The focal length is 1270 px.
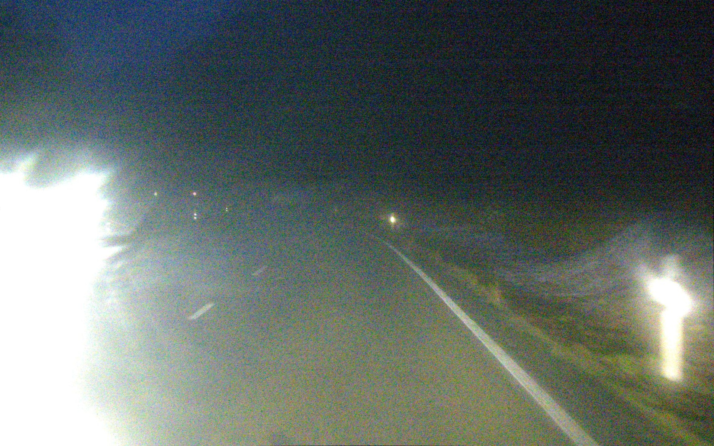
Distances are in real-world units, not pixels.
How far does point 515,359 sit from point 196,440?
15.9 ft

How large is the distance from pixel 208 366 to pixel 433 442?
13.5 feet

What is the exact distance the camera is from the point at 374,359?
1268 cm

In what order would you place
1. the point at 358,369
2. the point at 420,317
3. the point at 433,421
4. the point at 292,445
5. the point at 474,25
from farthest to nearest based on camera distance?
1. the point at 474,25
2. the point at 420,317
3. the point at 358,369
4. the point at 433,421
5. the point at 292,445

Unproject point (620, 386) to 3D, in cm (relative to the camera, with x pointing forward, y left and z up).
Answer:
(1000, -208, -131)

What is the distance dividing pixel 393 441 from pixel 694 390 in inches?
114

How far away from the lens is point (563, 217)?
42.2 m

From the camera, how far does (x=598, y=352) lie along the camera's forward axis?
12.2 metres

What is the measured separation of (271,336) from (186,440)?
255 inches

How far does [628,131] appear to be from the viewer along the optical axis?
33.7 meters

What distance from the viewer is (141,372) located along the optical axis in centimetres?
1167

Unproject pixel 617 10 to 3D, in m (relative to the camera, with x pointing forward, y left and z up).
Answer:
(29.56, -6.10, 4.79)

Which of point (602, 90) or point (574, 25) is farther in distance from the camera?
point (602, 90)

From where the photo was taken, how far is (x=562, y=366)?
11.7 meters

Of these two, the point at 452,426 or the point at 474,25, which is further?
the point at 474,25

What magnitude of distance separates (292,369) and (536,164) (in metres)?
42.6

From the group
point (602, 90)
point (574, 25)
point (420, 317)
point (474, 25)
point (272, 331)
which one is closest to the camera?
point (272, 331)

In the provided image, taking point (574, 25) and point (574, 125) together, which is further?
point (574, 125)

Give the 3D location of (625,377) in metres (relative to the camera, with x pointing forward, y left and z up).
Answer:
(10.50, -2.23, -1.30)

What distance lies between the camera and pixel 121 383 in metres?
10.9

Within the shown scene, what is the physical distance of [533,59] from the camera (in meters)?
42.5

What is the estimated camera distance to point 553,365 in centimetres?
1165

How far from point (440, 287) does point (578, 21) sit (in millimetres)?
11684
